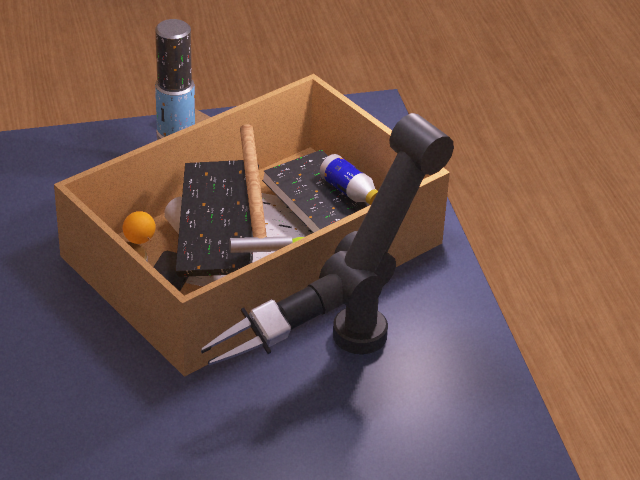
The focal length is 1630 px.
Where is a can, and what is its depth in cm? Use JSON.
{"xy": [174, 109], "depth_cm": 310.6}
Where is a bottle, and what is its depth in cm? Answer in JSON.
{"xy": [348, 179], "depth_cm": 308.2}
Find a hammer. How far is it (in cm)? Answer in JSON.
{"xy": [255, 204], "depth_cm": 295.2}
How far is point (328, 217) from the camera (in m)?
3.08
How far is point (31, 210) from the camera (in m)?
3.15
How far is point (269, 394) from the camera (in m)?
2.79
